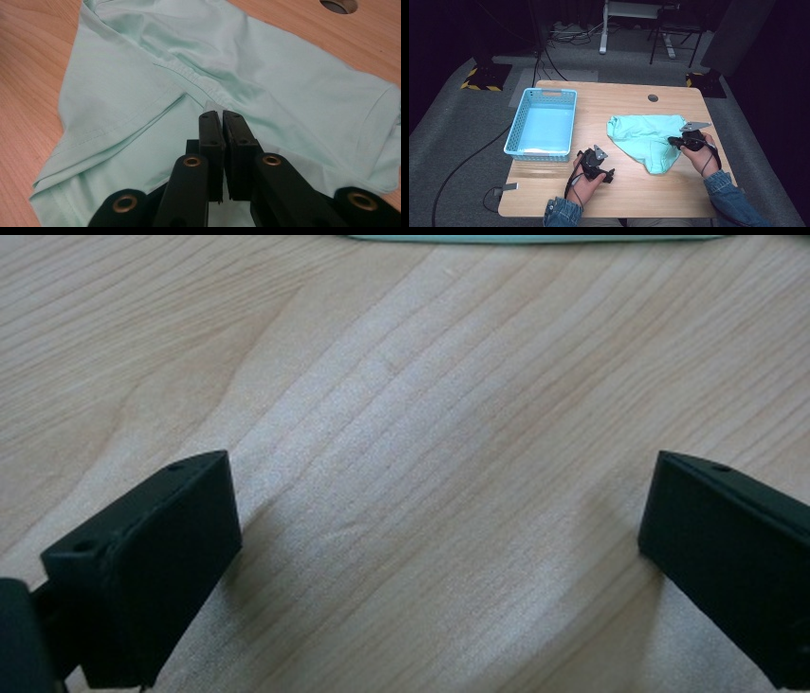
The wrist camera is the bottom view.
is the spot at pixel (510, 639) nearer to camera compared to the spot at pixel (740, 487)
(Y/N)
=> N
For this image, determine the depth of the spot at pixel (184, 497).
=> approx. 2.7 in
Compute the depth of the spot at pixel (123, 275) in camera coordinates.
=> approx. 5.1 in
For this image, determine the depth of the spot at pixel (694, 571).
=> approx. 2.9 in
